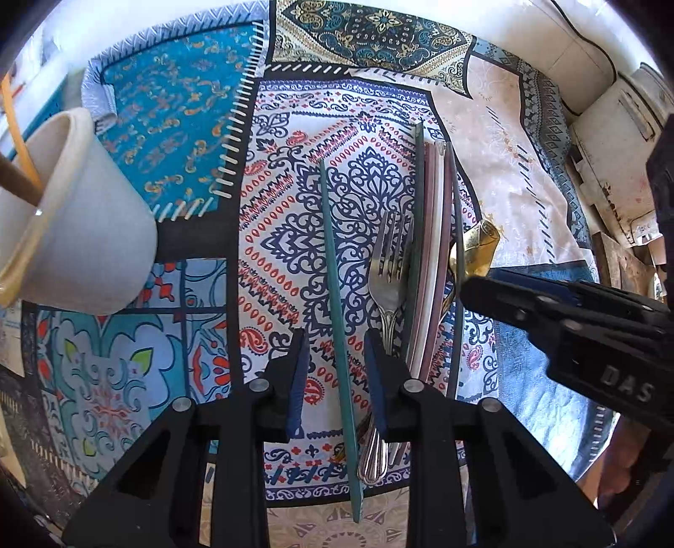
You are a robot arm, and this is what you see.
Prompt: Give me the depth of the gold spoon seen at 480,245.
Response: 155 mm

Prompt: How far from the camera would you say the patterned cloth seen at 295,177 is?
Response: 159 mm

Prompt: please estimate depth for the silver fork seen at 388,274
Response: 152 mm

Prompt: For this image, determine the depth of the grey chopstick seen at 457,253.
Response: 158 mm

Prompt: depth of the teal chopstick seen at 335,295
Response: 143 mm

Prompt: Less than 50 mm between the lens and the surface at 513,302?
Response: no

Prompt: Checking: how far is the surface at 542,179 from my camera right now?
Response: 212 mm

Prompt: Is the surface at 381,261 farther from the camera than the surface at 343,439?
Response: yes

